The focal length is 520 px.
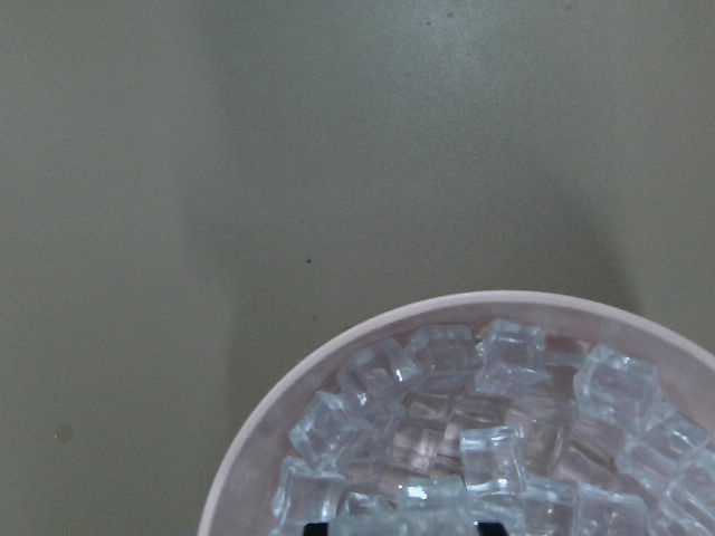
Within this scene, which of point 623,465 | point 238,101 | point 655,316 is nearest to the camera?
point 623,465

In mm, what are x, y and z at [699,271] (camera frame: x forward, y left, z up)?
(242, -160, -3)

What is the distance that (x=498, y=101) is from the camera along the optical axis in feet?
0.824

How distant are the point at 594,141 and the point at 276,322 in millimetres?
179

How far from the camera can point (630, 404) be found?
0.619ft

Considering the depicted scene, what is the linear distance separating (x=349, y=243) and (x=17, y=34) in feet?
0.705

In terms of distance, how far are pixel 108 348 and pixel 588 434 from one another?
0.776 feet

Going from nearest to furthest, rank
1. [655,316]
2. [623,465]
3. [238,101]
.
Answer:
[623,465] < [655,316] < [238,101]

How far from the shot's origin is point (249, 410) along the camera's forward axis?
26.7 cm

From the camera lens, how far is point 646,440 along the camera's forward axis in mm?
190

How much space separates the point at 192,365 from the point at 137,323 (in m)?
0.037

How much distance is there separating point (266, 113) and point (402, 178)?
0.077 metres

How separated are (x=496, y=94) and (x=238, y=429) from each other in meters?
0.213

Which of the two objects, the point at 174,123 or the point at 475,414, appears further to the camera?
the point at 174,123

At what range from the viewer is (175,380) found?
0.890 ft

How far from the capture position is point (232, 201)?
266mm

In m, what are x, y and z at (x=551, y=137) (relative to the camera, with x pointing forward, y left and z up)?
(0.249, -0.093, 0.062)

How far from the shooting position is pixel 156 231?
0.890 feet

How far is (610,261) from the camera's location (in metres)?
0.246

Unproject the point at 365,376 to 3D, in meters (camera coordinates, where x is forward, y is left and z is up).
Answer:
(0.200, -0.003, -0.043)

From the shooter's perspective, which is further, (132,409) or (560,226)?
(132,409)

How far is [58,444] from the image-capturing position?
0.915 ft
